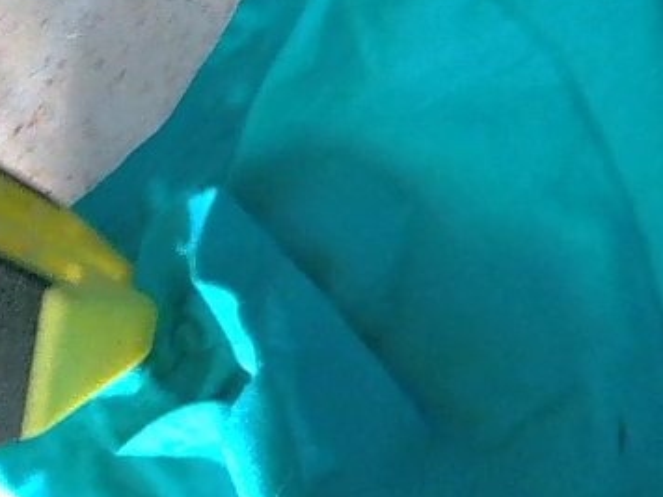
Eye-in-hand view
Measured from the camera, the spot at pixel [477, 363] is 148 millimetres away.
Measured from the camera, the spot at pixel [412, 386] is 153 millimetres away.
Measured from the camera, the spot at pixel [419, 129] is 158 millimetres away.
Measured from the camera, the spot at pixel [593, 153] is 141 millimetres away.
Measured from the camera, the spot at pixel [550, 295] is 142 millimetres away.
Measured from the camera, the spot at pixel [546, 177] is 145 millimetres away.
